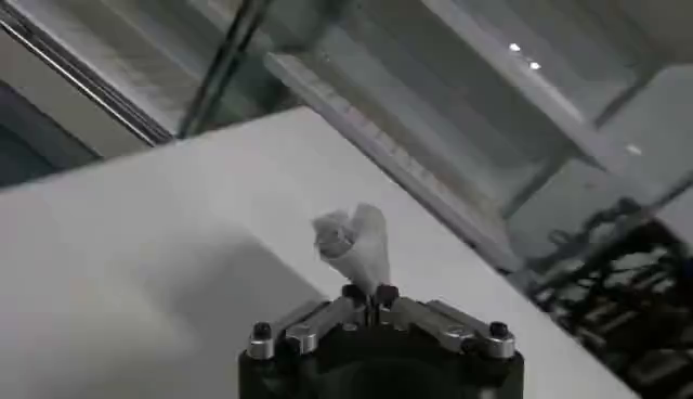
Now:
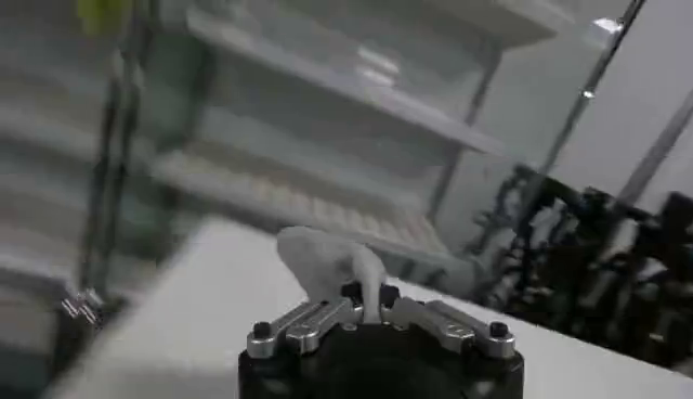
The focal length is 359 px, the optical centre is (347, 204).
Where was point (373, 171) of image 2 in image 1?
[466, 146]
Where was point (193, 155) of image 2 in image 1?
[305, 65]
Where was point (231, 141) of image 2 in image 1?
[343, 67]
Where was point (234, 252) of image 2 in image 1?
[315, 138]
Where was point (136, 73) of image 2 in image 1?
out of view
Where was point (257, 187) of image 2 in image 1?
[351, 113]
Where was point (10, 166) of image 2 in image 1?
[159, 18]
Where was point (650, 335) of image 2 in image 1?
out of view
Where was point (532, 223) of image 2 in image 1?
[615, 263]
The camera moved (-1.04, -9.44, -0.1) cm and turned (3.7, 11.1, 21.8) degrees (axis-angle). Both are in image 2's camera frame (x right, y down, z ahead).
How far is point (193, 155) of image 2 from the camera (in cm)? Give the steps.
Same point in image 1: (305, 65)
Lens distortion: small
With the camera's turn undone = (305, 65) rotated by (-3.7, -11.1, -21.8) degrees = (188, 123)
Parallax in y = 123 - 155 = -32 px
Pixels from centre = 123 - 204 = -81 px
Depth = (focal length * move down - pixels from centre * move ahead) / parallax = (359 * (-9.44) - (-81) * (-0.1)) / (-32) = (-3388.96 - 8.1) / (-32) = -3397.06 / (-32) = 106.2 cm
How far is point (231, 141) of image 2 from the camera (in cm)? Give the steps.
Same point in image 1: (343, 67)
Lens distortion: small
With the camera's turn undone = (343, 67) rotated by (-3.7, -11.1, -21.8) degrees = (227, 113)
Parallax in y = 113 - 141 = -28 px
Pixels from centre = 113 - 204 = -91 px
Depth = (focal length * move down - pixels from centre * move ahead) / parallax = (359 * (-9.44) - (-91) * (-0.1)) / (-28) = (-3388.96 - 9.1) / (-28) = -3398.06 / (-28) = 121.4 cm
